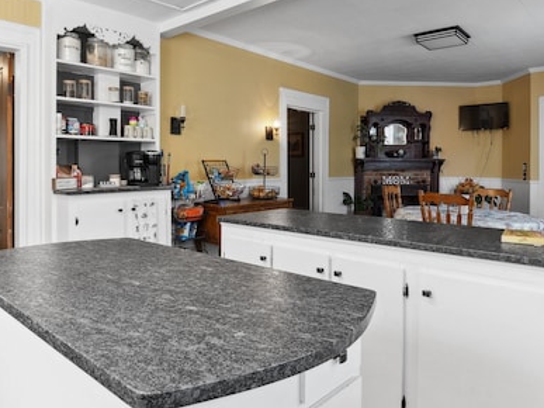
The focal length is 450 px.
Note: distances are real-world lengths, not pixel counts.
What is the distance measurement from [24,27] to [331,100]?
15.0 feet

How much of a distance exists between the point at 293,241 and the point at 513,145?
6.09 meters

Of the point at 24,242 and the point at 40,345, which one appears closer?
the point at 40,345

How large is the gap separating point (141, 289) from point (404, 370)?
53.9 inches

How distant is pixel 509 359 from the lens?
1803 mm

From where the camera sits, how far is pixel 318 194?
7.04 meters

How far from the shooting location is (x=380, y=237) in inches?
83.8

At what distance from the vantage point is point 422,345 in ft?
6.63

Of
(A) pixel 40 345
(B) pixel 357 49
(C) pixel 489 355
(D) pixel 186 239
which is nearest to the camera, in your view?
(A) pixel 40 345

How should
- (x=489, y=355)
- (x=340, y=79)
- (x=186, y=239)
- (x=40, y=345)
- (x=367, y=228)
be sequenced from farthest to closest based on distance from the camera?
(x=340, y=79) > (x=186, y=239) > (x=367, y=228) > (x=489, y=355) > (x=40, y=345)

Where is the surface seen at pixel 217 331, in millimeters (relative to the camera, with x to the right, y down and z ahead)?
(-114, 259, 937)

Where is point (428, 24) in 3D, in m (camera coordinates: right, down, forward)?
(1.61, -1.86, 4.65)

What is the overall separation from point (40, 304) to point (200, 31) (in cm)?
432

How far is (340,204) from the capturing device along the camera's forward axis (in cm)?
748

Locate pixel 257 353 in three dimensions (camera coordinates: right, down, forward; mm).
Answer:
(-27, 269, 832)

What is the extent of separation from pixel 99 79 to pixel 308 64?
3333 mm

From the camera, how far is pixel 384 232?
2.23 meters

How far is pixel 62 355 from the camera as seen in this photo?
0.92m

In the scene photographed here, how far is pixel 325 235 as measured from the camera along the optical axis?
2.31 m

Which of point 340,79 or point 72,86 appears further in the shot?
point 340,79

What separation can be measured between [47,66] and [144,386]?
359cm

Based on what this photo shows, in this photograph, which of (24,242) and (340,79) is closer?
(24,242)

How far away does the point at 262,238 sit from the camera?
2.63 m
